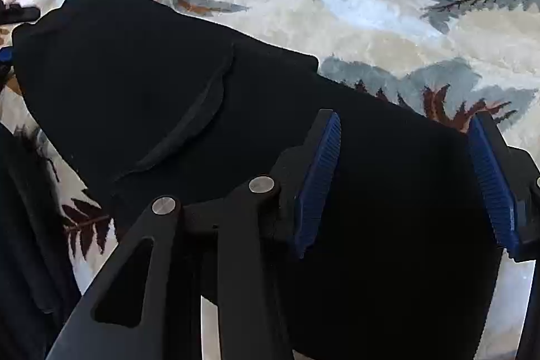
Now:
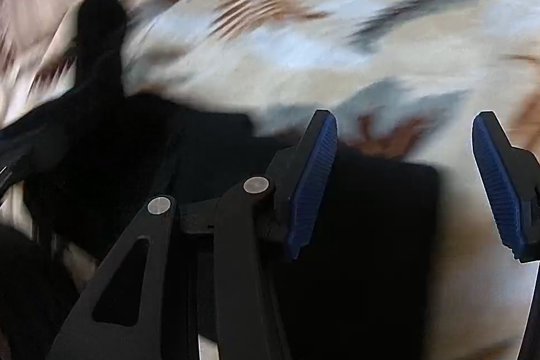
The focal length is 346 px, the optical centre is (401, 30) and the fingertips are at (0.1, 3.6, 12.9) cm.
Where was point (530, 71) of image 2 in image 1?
out of view
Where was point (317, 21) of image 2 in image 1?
out of view
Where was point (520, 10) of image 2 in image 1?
out of view
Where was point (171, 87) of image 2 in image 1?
[218, 13]
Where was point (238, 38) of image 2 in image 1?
out of view
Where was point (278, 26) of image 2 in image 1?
out of view
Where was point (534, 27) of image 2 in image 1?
out of view
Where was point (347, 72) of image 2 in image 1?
[415, 43]
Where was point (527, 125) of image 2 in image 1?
out of view
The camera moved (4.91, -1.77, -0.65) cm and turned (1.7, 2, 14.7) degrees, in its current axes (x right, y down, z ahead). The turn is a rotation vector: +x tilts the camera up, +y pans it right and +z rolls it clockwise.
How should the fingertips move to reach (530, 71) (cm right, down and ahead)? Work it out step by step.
In image 1: out of view, so can't triangulate
Depth by eye ≈ 21.0 cm
Right of the camera ≈ 8.2 cm
Down from the camera ≈ 2.6 cm
Offset = (right, down, depth) − fingertips = (8.2, 2.6, 21.0) − (0.1, 3.6, 12.9) = (8.1, -1.0, 8.1) cm
Is that point where the fingertips would close? no
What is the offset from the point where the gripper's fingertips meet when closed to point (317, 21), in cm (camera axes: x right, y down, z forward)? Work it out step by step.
In image 1: out of view, so can't triangulate
Depth by eye ≈ 33.2 cm
Right of the camera ≈ -8.3 cm
Down from the camera ≈ -0.9 cm
Offset = (right, down, depth) − fingertips = (-8.3, -0.9, 33.2) − (0.1, 3.6, 12.9) = (-8.4, -4.5, 20.3) cm
Is that point where the fingertips would close? no
